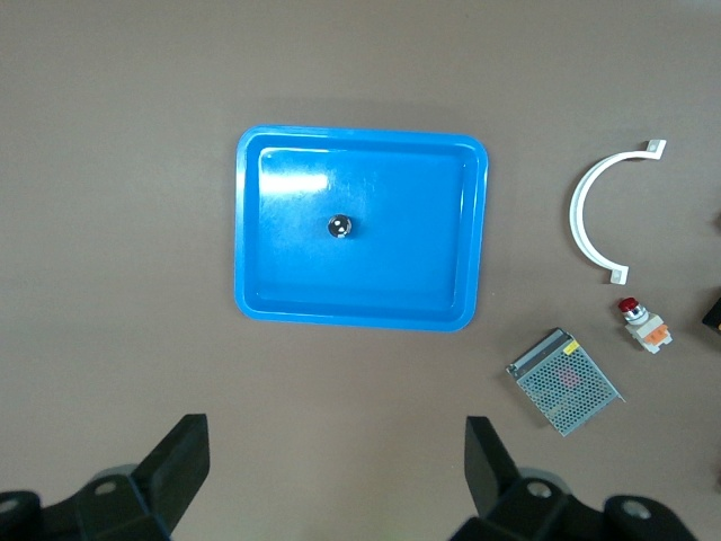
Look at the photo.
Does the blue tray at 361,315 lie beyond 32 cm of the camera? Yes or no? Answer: Yes
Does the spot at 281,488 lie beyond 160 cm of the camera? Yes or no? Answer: No
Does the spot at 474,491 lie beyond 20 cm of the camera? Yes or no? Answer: No
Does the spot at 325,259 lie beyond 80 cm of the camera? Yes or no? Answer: No
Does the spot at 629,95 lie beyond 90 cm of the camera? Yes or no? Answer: No
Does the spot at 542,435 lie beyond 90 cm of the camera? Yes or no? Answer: No
